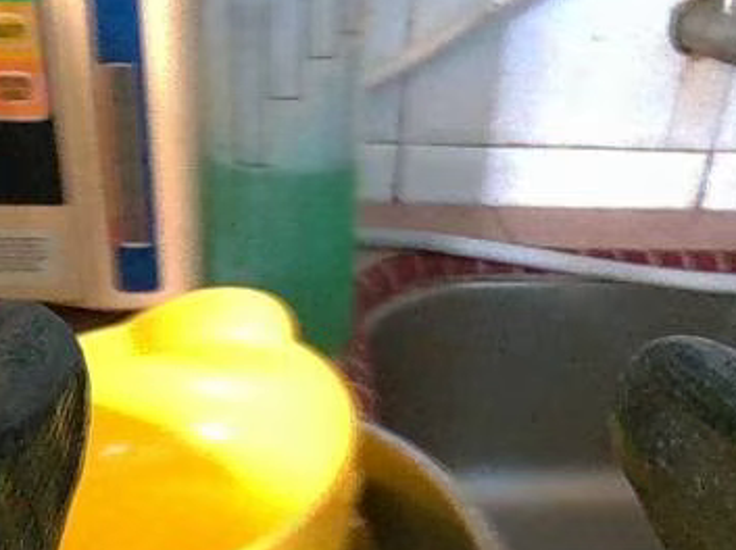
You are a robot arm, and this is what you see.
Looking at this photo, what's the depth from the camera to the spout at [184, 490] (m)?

It's roughly 0.235 m from the lens.

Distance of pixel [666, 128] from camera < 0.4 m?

no

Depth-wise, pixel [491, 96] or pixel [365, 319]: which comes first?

The closer one is pixel [365, 319].

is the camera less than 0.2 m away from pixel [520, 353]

no

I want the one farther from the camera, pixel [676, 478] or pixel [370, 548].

It's pixel [370, 548].

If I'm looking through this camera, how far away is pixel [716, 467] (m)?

Maybe 0.085 m.

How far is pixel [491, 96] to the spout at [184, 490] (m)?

Estimated: 0.342 m.

